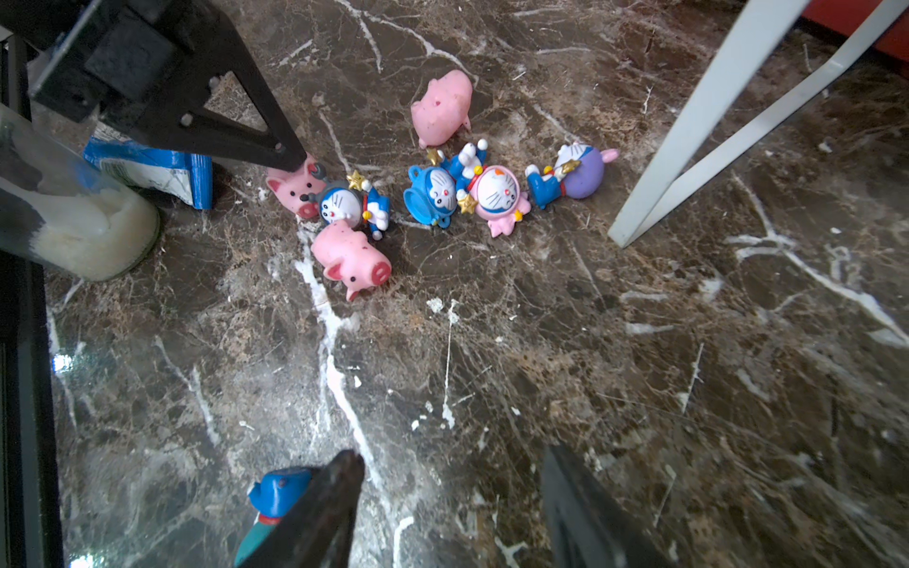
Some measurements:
Query: What lateral offset do the fingertips have to make up to be aligned with the tiny blue figurine @ x=278, y=492? Answer in inches. Reply in plain English.
Result: About 3.0 inches to the left, I think.
Query: Using the camera on the wrist, should the hand be nudged up or down to point right at the tiny blue figurine @ x=278, y=492? Reply in plain English.
Result: Move the hand down.
Query: Forward distance along the tool axis, fingertips to the tiny blue figurine @ x=278, y=492? Answer in inches. Reply in plain English.
Result: Looks like 0.8 inches.
